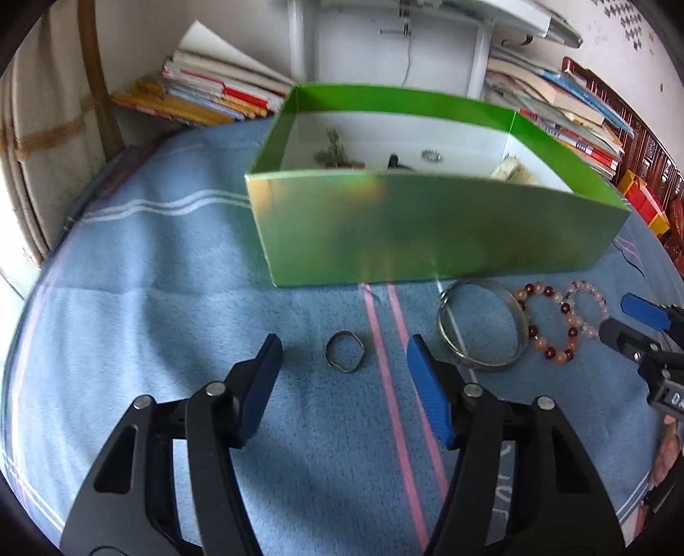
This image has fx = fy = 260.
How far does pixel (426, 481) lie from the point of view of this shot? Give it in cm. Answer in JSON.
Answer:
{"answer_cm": 8.4}
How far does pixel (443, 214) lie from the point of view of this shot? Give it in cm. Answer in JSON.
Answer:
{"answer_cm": 11.3}
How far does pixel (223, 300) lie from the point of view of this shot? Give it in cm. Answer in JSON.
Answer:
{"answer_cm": 14.3}
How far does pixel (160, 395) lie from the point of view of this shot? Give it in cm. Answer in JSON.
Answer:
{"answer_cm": 10.1}
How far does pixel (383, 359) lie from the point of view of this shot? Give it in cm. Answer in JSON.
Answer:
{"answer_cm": 12.4}
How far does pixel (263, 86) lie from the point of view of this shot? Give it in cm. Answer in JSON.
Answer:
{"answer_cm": 30.0}
